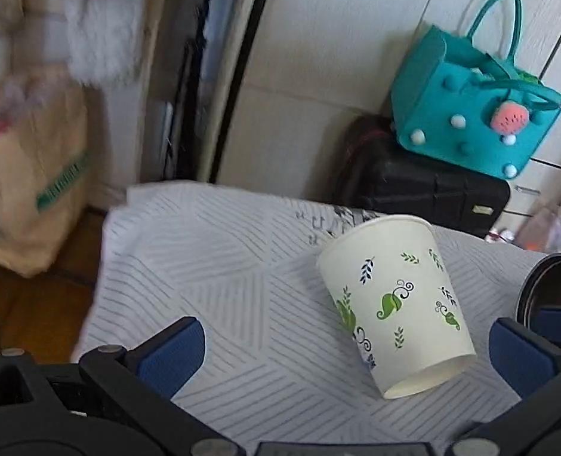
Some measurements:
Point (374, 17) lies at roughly 776 millimetres from the camera.
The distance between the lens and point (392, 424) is 208 millimetres.
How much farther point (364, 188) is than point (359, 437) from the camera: 602 millimetres.
